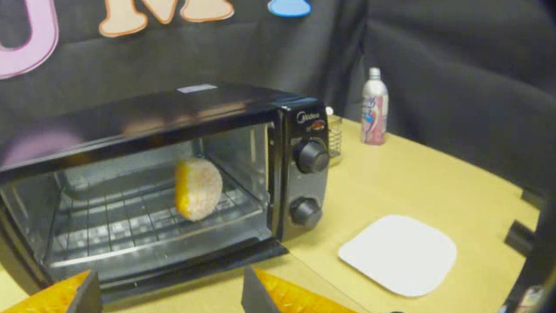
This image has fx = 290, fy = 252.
> Between the toaster oven @ column 149, row 186 and the food @ column 199, row 188, which is further from where the shot was taken?
toaster oven
> What's the range from the camera to the spot at pixel column 109, row 39? (in millimetres) Digits only.
528
> Quick one: depth of the spot at pixel column 232, row 162? (in millimetres) Digits only.
354
> Check whether the spot at pixel column 151, row 80 lies at a greater depth than the spot at pixel column 333, row 15. Yes or no?
no
> What is the distance between the camera and the spot at pixel column 210, row 96? (in millimetres) Digits only.
307
> I'm checking: the spot at pixel column 323, row 85 further than 1400mm from the camera? Yes or no?
no
> Quick one: depth of the spot at pixel column 311, row 305? (in millimetres) Digits only.
104
